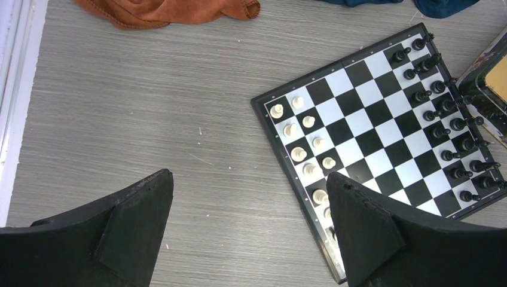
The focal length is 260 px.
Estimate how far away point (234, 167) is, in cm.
36.8
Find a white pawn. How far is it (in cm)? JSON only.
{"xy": [277, 109], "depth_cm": 33.9}
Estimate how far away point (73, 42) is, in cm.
36.9
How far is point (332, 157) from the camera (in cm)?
35.8
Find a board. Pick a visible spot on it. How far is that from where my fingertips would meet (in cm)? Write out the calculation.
Where the fingertips would meet: at (249, 176), depth ≈ 14.9 cm
Board: at (384, 149), depth ≈ 36.2 cm
Forward = object depth - fingertip depth = 36.2 - 14.9 = 21.3 cm
Right of the fingertips ≈ 18.8 cm
Down from the fingertips ≈ -1.1 cm
Distance = √(forward² + right² + down²) = √(21.3² + 18.8² + (-1.1)²) = 28.4 cm
